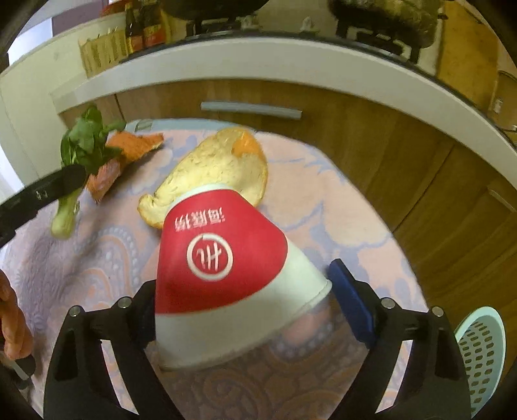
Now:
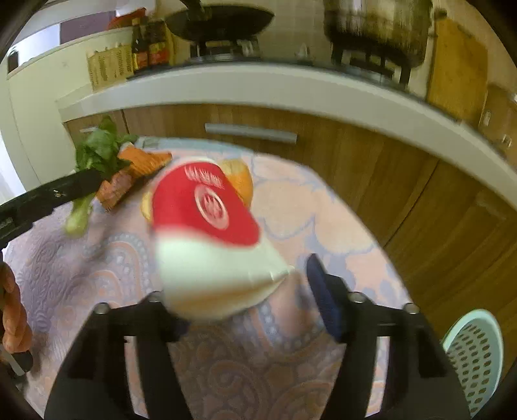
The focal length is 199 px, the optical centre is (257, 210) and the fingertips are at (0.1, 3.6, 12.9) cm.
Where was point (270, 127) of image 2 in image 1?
[272, 103]
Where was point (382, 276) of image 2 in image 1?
[397, 273]
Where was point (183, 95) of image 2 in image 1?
[178, 74]
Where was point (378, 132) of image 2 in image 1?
[391, 107]
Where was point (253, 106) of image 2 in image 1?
[253, 79]
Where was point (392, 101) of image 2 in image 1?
[405, 76]
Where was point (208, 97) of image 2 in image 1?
[205, 73]
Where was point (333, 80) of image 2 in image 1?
[340, 50]
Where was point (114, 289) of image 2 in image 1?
[103, 288]
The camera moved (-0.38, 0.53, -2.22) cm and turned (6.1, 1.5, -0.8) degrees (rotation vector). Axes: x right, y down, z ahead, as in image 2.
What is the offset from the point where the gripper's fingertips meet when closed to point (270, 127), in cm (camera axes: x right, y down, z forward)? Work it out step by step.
In image 1: (272, 103)
Lens distortion: too large to triangulate
Estimated depth ≈ 26.5 cm
Right of the camera ≈ 1.8 cm
Down from the camera ≈ -11.8 cm
From the fingertips = (right, down, depth) − fingertips = (1.8, -11.8, 26.5) − (0.1, 3.6, 12.9) = (1.7, -15.4, 13.6) cm
Between the fingers? no
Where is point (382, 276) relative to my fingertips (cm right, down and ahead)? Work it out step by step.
In image 1: (397, 273)
Lens distortion: large, but it has little effect on this depth
With the camera's turn undone = (397, 273) rotated by (-6.1, -1.5, 0.8) degrees = (394, 298)
Shift in y = 298 − 276 = 22 px
Pixels from centre = 298 − 210 = 88 px
Depth = (focal length × move down − pixels from centre × move ahead) ÷ shift = (199 × 0.53 − 88 × (-2.22)) ÷ 22 = (105.47 − (-195.36)) ÷ 22 = 300.83 ÷ 22 = 13.7 cm
Right of the camera ≈ 10.5 cm
Down from the camera ≈ 5.5 cm
From the fingertips = (right, down, depth) − fingertips = (10.5, 5.5, 13.7) − (0.1, 3.6, 12.9) = (10.4, 1.9, 0.8) cm
Between the fingers? no
